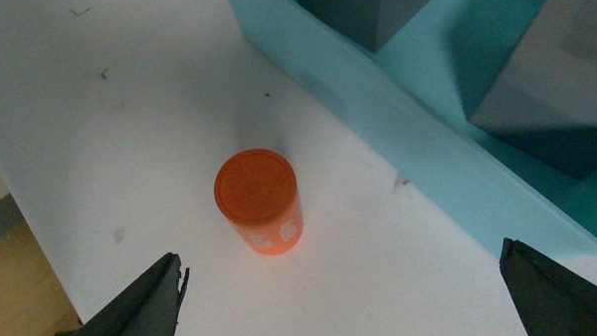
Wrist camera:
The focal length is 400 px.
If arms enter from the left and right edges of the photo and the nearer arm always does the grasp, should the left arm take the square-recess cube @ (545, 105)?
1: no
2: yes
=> 1
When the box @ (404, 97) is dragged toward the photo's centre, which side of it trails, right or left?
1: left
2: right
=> 2
